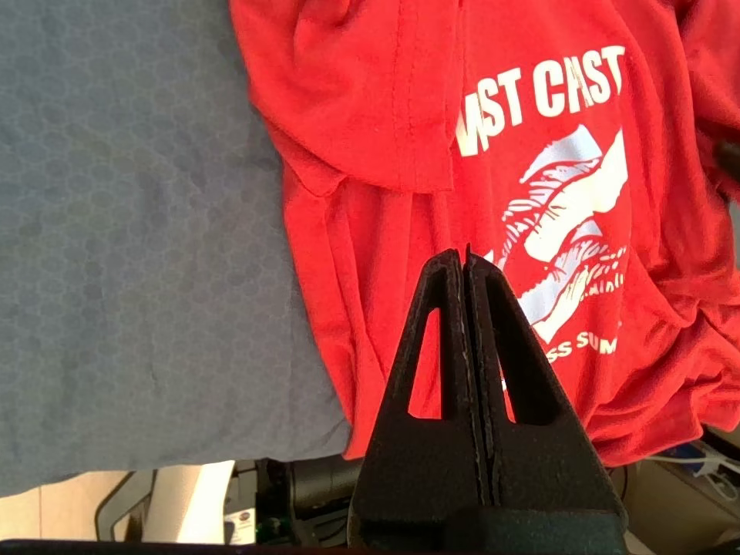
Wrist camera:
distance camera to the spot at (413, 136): 8 inches
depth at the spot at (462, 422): 3 inches
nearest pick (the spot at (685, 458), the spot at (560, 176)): the spot at (560, 176)
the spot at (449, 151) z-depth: 8 inches
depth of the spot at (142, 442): 9 inches
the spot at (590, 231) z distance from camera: 10 inches
